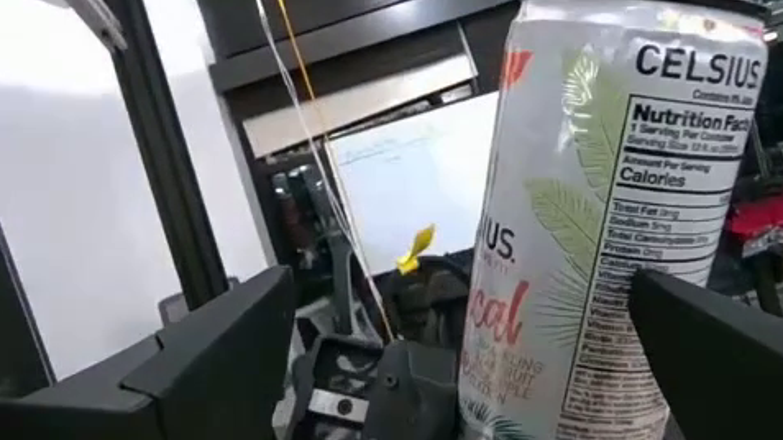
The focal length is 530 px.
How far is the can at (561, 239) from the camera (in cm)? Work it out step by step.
True size ≈ 5.2 cm
Edges: (478, 226), (713, 263)
Size in the image = √((713 − 478)² + (263 − 226)²) = 238 px
Depth = focal length × true size ÷ size in the image = 530 × 5.2 ÷ 238 = 11.6 cm
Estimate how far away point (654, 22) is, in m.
0.10
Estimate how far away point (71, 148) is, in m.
2.59
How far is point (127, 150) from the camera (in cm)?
294.1
